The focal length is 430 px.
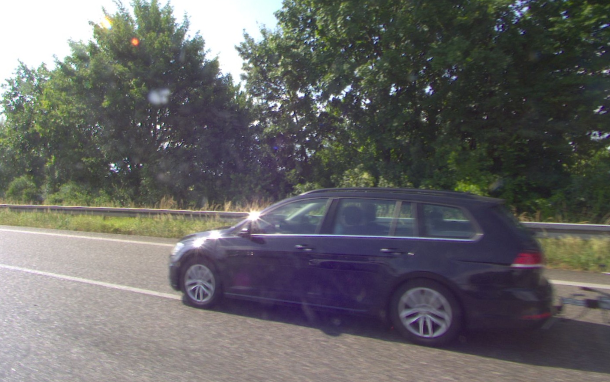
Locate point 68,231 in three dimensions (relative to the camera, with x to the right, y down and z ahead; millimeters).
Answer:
(-8202, 1341, 14088)

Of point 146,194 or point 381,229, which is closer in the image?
point 381,229

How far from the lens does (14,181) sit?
21.5 metres

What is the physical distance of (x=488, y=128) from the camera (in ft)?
43.1

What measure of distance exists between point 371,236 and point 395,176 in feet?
32.5

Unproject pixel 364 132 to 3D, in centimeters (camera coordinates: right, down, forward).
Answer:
(195, -190, 1451)

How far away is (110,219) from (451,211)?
13477 mm

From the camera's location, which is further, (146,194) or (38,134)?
(38,134)

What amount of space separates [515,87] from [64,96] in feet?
71.4

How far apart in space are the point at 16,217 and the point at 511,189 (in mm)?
18314

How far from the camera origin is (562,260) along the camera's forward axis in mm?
3898

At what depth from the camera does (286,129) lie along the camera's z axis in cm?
1524

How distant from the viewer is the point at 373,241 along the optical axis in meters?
4.35

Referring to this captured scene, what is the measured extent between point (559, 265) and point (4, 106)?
28.7m

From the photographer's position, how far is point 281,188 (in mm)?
15546

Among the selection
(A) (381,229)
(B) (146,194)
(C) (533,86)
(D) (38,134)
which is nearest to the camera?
(A) (381,229)

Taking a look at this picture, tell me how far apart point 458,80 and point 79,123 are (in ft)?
60.3

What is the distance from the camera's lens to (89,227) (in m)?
14.3

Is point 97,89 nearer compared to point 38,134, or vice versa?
point 97,89

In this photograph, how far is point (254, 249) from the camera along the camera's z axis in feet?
15.6

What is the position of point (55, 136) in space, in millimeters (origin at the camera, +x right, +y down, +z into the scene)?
(-14043, -2928, 22657)

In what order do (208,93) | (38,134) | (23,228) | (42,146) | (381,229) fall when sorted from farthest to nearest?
(42,146), (38,134), (208,93), (23,228), (381,229)

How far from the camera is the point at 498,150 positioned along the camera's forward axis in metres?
13.3
